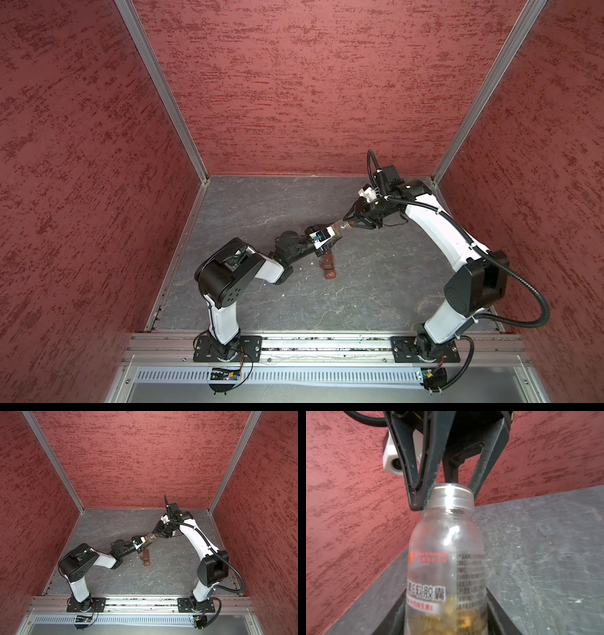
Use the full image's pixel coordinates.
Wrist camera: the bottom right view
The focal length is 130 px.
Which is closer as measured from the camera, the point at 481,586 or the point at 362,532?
the point at 481,586

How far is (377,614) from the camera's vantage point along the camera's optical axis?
11.98 inches

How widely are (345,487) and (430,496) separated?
477 mm

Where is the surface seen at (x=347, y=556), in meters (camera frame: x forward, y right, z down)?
(0.384, -0.350, 0.102)

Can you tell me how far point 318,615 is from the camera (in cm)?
32.2

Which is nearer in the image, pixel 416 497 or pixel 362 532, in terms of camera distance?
pixel 416 497

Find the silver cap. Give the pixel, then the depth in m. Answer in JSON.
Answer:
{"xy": [452, 496], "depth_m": 0.075}

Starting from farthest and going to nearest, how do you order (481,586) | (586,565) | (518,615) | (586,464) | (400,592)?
(586,464) > (400,592) > (586,565) > (518,615) > (481,586)

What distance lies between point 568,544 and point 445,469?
313 millimetres

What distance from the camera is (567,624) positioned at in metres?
0.19

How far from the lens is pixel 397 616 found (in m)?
0.07

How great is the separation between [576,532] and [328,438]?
72.3cm

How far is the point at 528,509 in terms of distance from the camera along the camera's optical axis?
1.490 feet

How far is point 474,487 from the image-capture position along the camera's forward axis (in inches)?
4.23

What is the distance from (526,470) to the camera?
535 millimetres

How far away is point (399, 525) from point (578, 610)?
0.57m

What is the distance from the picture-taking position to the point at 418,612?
0.197 feet

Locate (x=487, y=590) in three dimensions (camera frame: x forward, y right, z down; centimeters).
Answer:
(8.9, 2.2, 4.3)
